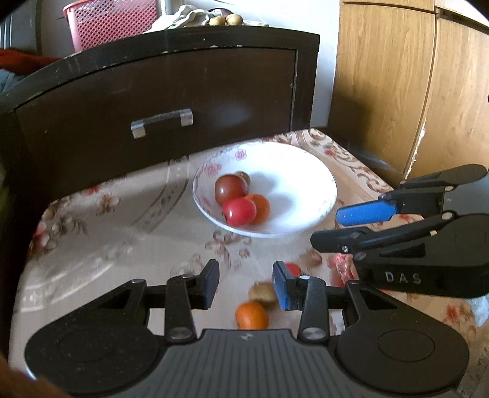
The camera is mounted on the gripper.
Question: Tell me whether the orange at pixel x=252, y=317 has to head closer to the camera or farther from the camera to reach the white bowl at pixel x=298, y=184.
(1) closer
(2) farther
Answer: 2

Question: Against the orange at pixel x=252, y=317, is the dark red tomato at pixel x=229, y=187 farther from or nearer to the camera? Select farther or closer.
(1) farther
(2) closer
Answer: 1

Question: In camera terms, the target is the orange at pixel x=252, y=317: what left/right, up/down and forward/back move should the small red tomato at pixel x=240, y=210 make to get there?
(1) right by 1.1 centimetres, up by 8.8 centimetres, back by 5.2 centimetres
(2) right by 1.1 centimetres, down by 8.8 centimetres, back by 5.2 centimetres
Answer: 2

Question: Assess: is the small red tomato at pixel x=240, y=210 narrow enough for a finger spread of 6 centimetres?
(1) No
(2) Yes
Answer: 2

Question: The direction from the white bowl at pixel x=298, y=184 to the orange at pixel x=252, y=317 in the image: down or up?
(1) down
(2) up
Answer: 1

